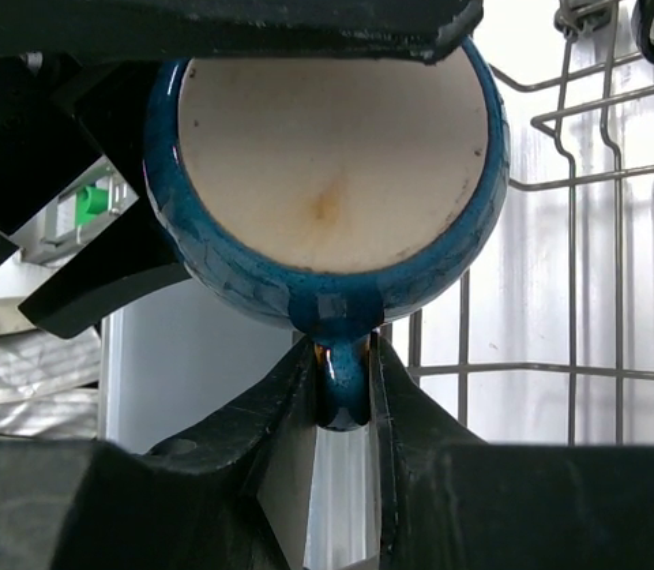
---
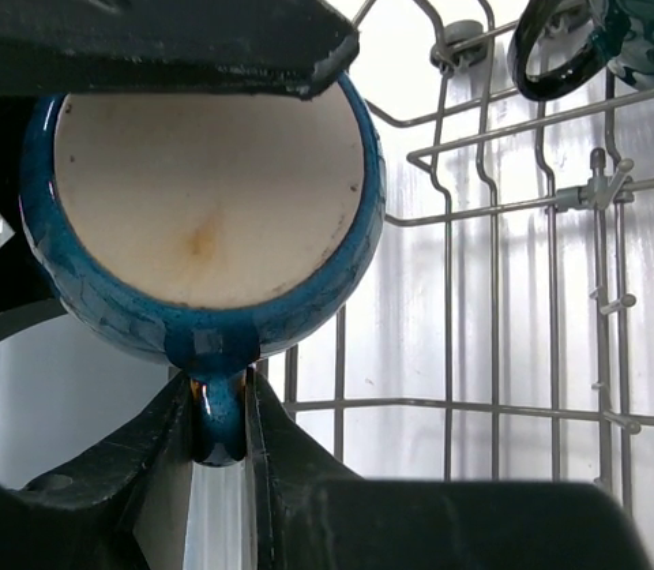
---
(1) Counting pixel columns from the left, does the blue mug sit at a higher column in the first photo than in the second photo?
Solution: Yes.
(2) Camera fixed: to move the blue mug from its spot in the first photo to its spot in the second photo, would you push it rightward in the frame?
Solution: No.
